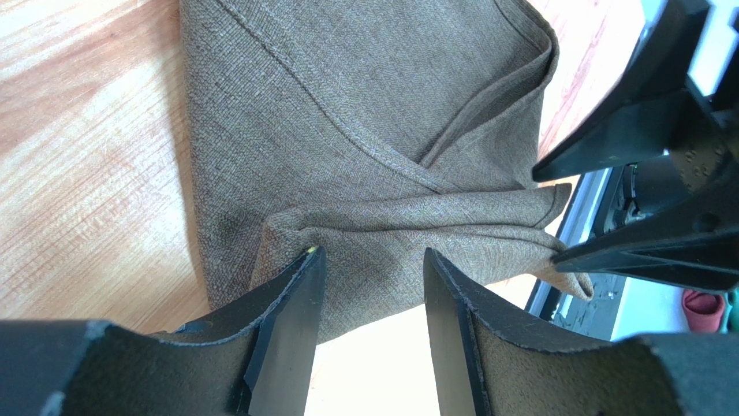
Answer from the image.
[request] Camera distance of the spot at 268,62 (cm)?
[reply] 14.7
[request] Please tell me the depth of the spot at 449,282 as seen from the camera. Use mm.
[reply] 106
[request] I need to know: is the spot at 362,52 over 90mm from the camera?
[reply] yes
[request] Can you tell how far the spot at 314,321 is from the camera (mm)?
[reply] 127
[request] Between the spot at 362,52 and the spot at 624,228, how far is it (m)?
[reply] 0.155
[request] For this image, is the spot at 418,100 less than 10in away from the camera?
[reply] yes
